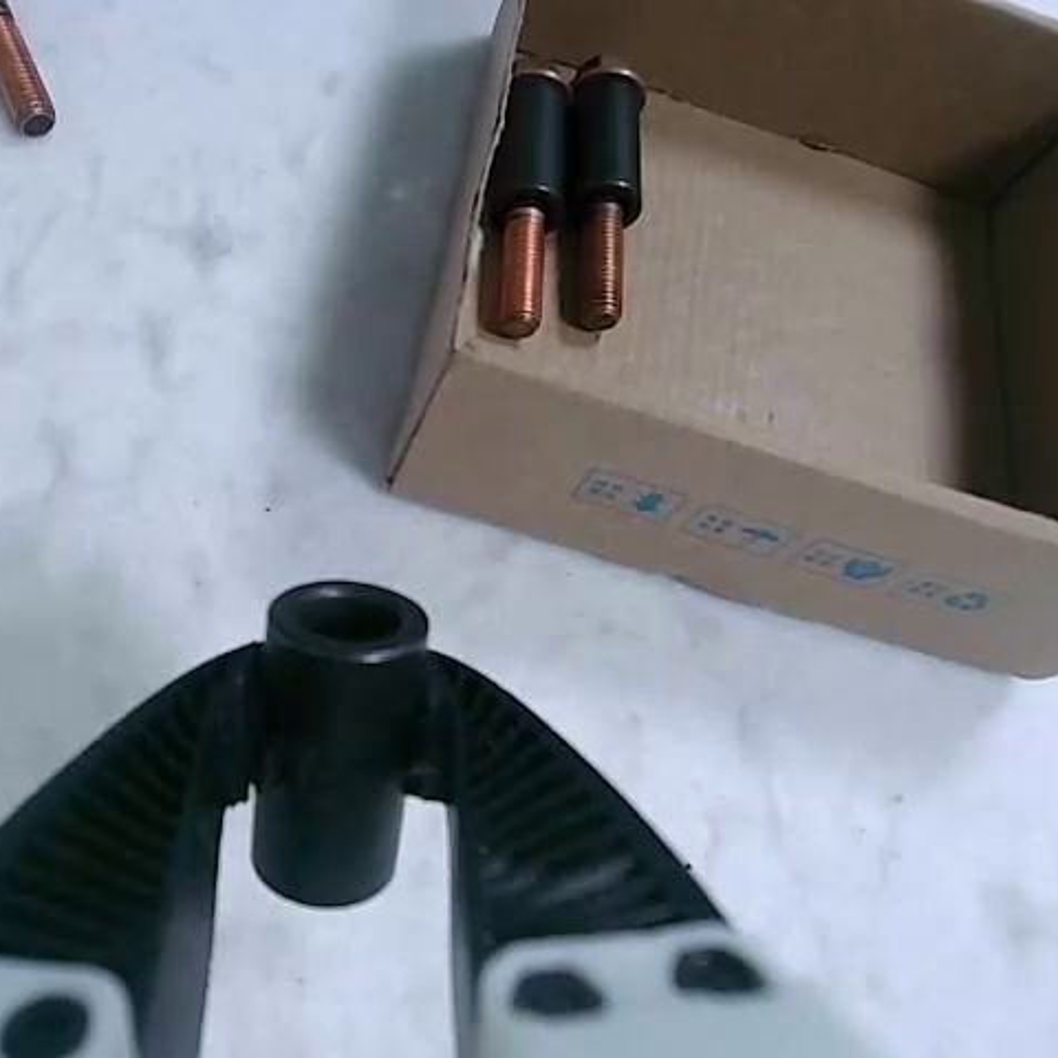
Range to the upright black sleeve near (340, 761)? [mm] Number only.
119
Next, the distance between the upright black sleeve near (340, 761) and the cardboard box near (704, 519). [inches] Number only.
4
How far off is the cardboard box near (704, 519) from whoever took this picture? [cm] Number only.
19
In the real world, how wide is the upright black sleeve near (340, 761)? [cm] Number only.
2
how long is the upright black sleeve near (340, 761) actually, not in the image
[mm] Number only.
42
